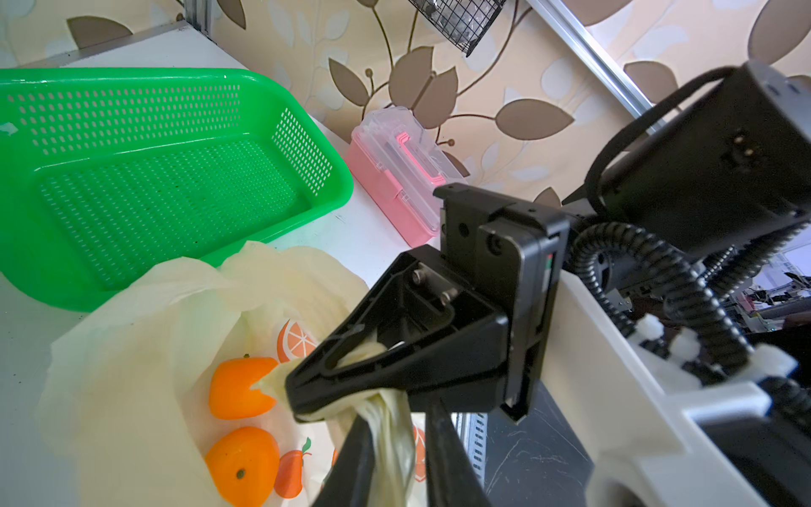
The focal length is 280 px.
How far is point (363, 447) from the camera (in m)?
0.07
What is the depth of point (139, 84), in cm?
35.9
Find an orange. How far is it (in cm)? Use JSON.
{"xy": [235, 402], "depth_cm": 30.6}
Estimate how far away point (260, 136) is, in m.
0.52
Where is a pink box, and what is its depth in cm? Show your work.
Position in the image: (398, 164)
Edge pixels: (372, 198), (437, 147)
Span in pixels = √((437 - 372)² + (198 - 147)²) = 83 px
True span ≈ 17.3 cm
Distance = focal length × true span / span in pixels = 280 × 17.3 / 83 = 58.4 cm
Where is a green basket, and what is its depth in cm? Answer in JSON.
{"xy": [159, 164], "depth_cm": 41.2}
